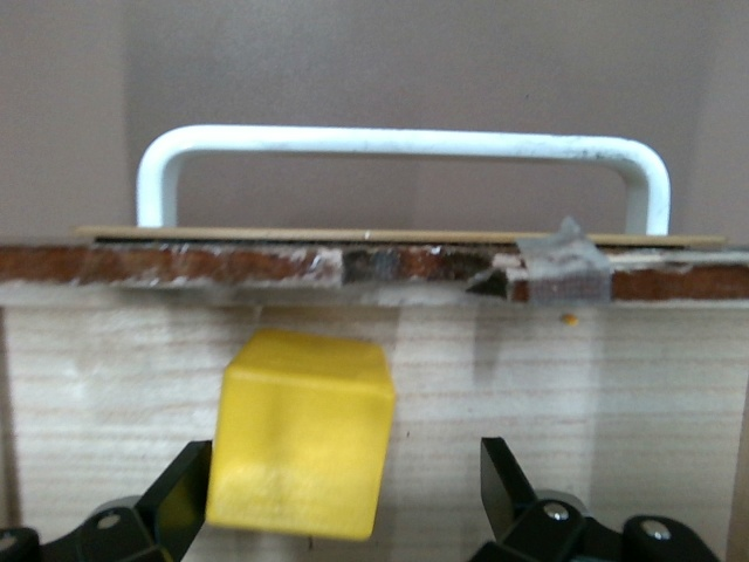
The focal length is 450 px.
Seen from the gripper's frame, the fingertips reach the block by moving 0.011 m left, 0.021 m up and 0.032 m back.
